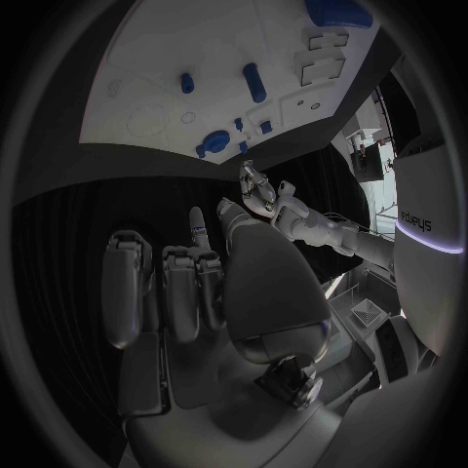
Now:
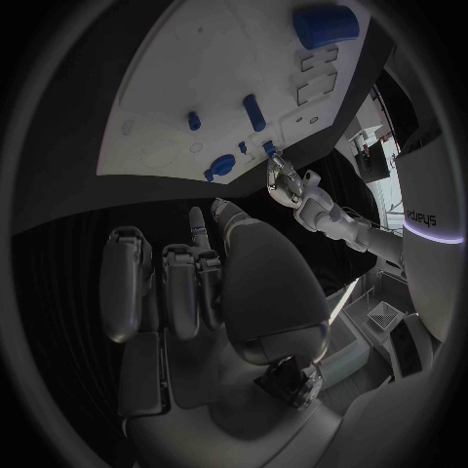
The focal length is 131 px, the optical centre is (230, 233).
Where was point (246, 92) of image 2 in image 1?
[247, 60]
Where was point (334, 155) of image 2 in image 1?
[330, 150]
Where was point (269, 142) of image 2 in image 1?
[267, 123]
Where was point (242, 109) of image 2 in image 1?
[241, 78]
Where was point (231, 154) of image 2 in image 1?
[226, 130]
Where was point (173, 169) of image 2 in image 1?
[162, 140]
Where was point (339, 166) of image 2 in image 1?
[334, 161]
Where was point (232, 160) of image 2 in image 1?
[226, 137]
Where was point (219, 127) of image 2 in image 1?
[215, 95]
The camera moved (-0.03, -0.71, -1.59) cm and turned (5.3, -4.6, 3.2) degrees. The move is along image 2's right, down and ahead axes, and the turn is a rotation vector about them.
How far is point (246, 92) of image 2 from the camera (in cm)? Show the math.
In image 1: (247, 60)
Lens distortion: too large to triangulate
Depth by eye ≈ 11.8 cm
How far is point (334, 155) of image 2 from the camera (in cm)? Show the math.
In image 1: (330, 150)
Lens distortion: too large to triangulate
Depth by eye ≈ 111.1 cm
